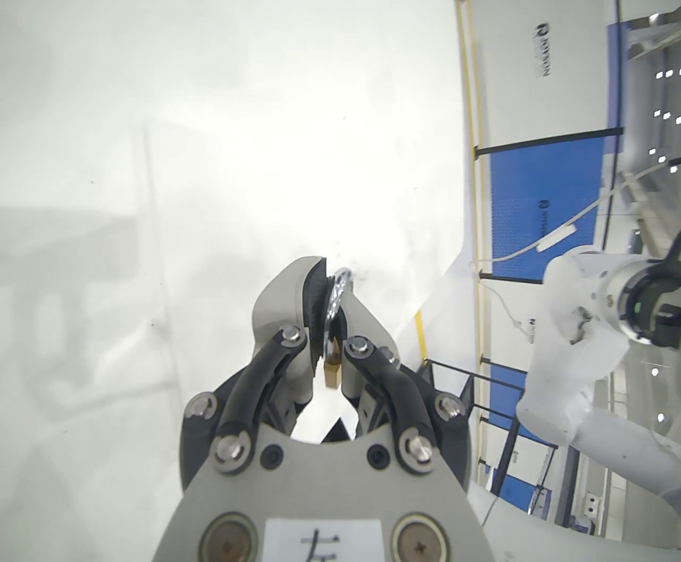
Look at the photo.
The 3D distance between the spot at (455, 306) and the spot at (588, 60) comes to 2.333 m.
The spot at (316, 299) and the spot at (216, 91) are 0.151 m apart.
Looking through the camera, the spot at (85, 125) is about 0.113 m away.
The straight-line distance between the spot at (103, 177) and the spot at (85, 125) is 0.025 m.
For the spot at (103, 177) versus the spot at (588, 60), closer to the camera is the spot at (103, 177).
